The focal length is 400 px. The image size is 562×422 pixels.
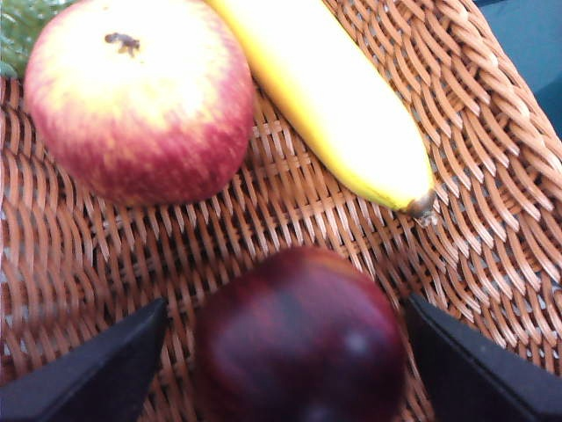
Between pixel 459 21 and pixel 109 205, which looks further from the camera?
pixel 109 205

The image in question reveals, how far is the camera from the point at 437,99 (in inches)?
5.96

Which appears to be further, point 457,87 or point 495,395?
point 457,87

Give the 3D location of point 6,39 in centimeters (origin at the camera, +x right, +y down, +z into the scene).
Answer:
(-9.9, -6.1, 14.0)

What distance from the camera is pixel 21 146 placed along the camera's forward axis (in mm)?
149

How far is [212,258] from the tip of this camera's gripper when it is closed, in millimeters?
51

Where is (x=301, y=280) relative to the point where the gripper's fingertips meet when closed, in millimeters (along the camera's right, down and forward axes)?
(3, -12, -21)

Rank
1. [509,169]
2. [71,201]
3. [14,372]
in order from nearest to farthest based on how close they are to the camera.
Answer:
[14,372] < [509,169] < [71,201]

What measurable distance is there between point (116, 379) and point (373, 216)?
116mm

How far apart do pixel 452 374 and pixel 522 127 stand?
83 millimetres

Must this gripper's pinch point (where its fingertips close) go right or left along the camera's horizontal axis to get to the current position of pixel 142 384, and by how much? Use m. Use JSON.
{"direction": "left", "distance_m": 0.039}

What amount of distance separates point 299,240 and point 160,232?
0.058 metres

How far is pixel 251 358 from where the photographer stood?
0.094 m

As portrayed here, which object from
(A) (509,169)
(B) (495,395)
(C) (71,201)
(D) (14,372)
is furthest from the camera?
(C) (71,201)

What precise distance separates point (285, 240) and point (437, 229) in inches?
2.43

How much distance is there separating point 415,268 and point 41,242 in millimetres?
142

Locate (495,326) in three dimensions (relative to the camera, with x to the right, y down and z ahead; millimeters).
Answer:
(77, 43, 149)

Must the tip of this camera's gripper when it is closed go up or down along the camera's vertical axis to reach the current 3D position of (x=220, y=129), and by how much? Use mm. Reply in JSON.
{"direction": "up", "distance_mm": 55}

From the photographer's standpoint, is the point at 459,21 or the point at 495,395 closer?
the point at 495,395

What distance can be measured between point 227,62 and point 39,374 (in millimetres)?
94

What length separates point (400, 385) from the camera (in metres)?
0.102

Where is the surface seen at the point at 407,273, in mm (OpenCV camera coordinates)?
(50, 26, 165)

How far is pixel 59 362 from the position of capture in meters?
0.085

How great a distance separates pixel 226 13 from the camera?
0.152 m

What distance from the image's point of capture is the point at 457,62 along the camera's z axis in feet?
0.471

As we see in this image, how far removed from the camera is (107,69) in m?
0.109

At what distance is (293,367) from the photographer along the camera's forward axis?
0.303 feet
